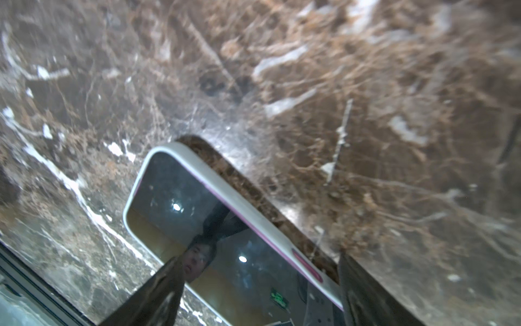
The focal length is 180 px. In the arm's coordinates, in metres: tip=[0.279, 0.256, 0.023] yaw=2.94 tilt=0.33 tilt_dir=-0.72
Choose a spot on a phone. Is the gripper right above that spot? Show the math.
Phone: at (169, 191)
Where the gripper would land: (263, 252)
Gap right in the image ≈ -0.056 m
Gap up in the image ≈ 0.029 m
Image right, in the arm's axes = (cos(yaw), sin(yaw)) = (cos(2.94), sin(2.94)) = (-0.980, 0.200)
Image up, in the arm's axes = (-sin(yaw), cos(yaw)) = (-0.200, -0.980)
Move = gap right * image right + gap up * image up = -0.056 * (-0.980, 0.200) + 0.029 * (-0.200, -0.980) = (0.049, -0.040) m
Goal = tip + move = (0.279, 0.256) + (0.049, -0.040) = (0.328, 0.216) m
Distance to move = sqrt(0.049^2 + (-0.040)^2) = 0.063 m
Lined up (within 0.02 m)? 0.063 >= 0.02, so no
